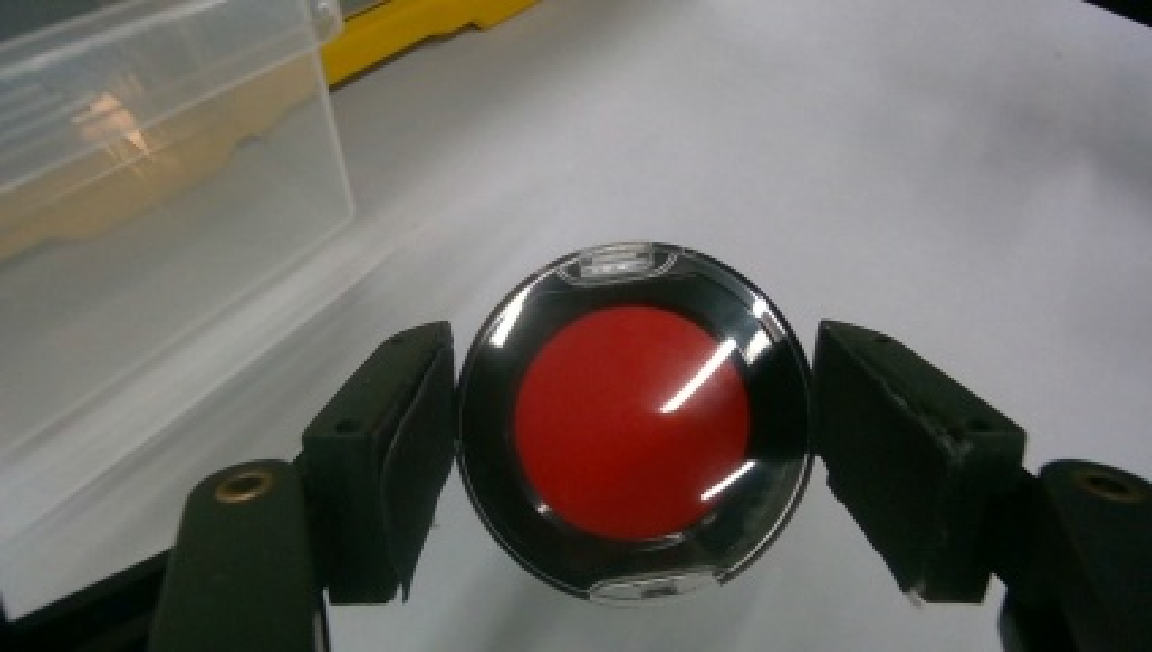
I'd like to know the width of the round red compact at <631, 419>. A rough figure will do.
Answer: Approximately 2 inches.
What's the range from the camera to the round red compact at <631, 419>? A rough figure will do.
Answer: Approximately 3 inches.
